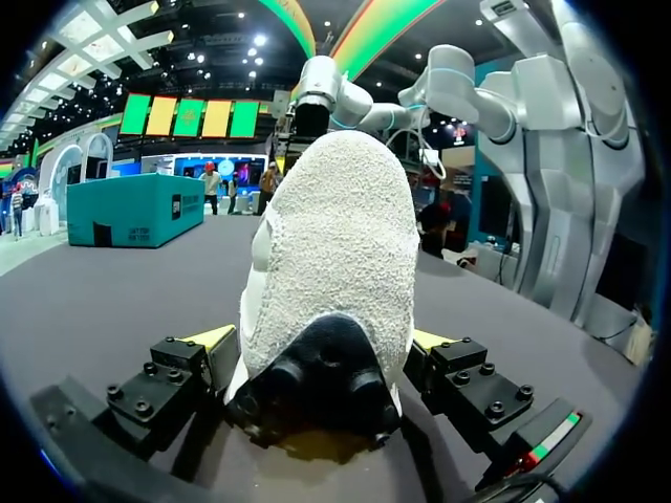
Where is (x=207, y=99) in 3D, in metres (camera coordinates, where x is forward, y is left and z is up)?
(4.122, 3.146, 3.949)

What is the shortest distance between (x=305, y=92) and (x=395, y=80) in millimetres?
5923

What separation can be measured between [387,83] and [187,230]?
6.092m

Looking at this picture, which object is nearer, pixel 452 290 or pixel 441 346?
pixel 441 346

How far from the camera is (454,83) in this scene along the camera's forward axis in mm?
328

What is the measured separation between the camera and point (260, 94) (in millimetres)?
4694

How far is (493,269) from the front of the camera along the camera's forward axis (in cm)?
93.1

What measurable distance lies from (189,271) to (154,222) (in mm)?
166

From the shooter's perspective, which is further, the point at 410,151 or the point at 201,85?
the point at 201,85

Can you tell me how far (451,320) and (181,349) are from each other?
0.236m

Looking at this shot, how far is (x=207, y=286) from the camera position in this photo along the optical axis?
0.225 meters

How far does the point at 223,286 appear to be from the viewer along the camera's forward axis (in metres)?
0.232

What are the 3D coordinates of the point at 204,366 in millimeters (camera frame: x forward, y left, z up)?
(67, 47, -44)

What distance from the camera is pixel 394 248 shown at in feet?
0.183

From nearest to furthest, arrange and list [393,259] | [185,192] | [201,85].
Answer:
[393,259]
[185,192]
[201,85]

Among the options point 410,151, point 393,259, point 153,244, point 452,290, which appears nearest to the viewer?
point 393,259

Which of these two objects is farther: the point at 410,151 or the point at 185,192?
the point at 410,151

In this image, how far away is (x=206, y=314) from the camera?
0.559 ft

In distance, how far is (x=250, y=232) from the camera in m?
0.562

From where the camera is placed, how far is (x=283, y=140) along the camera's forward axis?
1.327ft

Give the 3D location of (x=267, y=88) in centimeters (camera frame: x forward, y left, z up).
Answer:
(470.0, 164.0, 442.0)

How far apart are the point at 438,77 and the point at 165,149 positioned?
6.406 meters

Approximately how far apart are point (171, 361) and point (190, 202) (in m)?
0.565
